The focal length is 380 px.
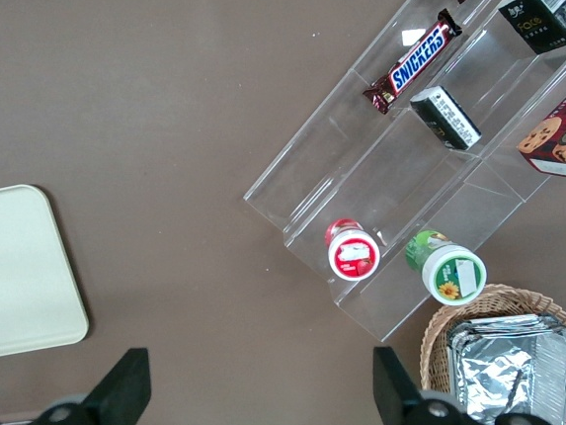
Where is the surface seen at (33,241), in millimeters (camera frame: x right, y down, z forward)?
(-391, 46, 595)

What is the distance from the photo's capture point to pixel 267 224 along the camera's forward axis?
0.583m

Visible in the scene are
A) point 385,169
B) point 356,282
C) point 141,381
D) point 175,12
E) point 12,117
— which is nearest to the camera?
point 141,381

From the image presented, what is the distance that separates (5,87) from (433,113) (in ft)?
1.917

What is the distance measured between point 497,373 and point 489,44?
0.458 meters

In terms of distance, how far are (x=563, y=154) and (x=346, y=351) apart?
426 mm

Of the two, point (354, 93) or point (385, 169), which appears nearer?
point (385, 169)

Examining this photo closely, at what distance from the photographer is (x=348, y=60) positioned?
1.746 feet

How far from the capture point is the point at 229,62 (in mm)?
537

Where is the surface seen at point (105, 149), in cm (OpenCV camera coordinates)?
(-26.3, -9.3, 56.5)

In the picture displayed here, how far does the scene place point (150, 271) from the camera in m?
0.602

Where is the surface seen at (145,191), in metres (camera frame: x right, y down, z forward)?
(-0.207, -0.032, 0.576)

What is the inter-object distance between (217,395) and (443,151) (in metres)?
0.528

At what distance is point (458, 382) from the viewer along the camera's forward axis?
538mm

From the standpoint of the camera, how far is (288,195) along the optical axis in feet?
1.879

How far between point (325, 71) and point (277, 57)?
0.070 meters

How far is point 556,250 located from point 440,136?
12.31 inches

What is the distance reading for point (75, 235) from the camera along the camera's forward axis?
593 mm

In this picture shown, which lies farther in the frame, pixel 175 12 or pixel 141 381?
pixel 175 12

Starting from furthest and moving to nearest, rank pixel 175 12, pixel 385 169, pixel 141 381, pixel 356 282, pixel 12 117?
1. pixel 12 117
2. pixel 175 12
3. pixel 385 169
4. pixel 356 282
5. pixel 141 381

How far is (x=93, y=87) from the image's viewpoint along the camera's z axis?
548 millimetres

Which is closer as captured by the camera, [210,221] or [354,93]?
[354,93]

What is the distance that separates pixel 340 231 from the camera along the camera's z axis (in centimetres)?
43.3
